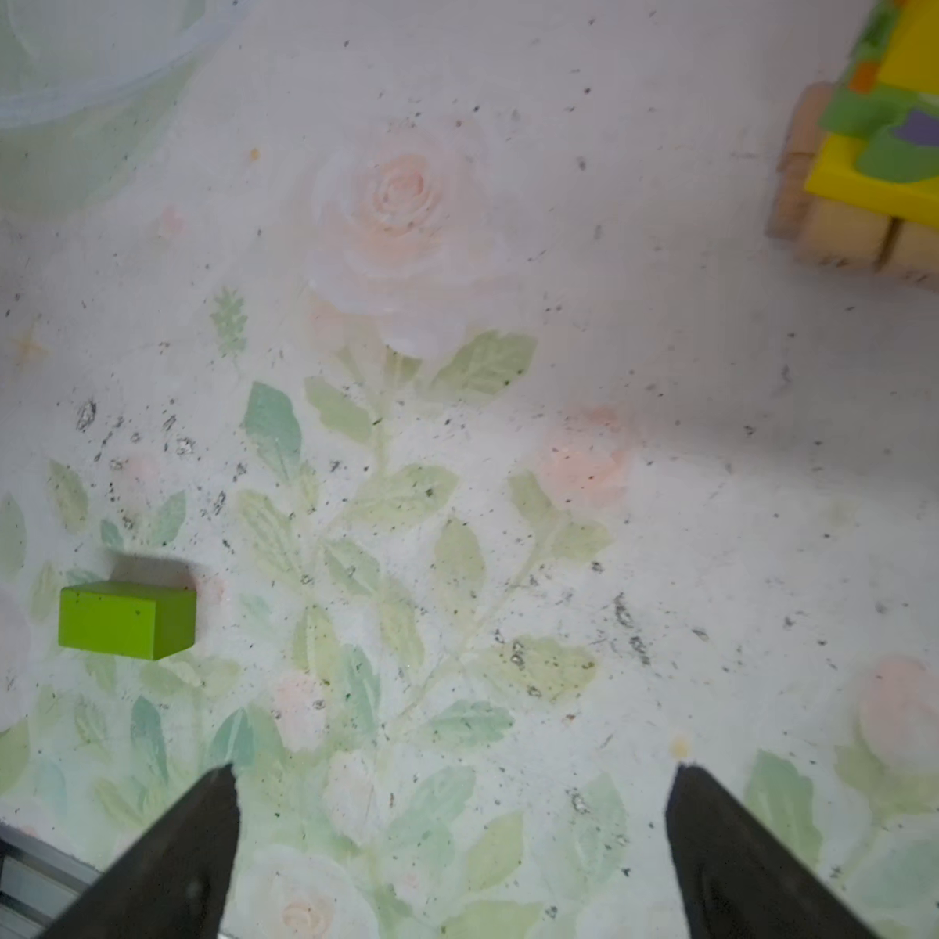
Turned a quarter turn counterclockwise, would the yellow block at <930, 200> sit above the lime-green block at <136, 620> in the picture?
yes
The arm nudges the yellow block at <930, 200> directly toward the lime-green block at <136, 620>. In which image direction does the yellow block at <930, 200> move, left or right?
left
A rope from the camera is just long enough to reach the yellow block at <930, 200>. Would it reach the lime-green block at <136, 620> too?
no
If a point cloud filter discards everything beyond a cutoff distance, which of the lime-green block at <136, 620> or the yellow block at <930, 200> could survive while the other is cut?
the yellow block
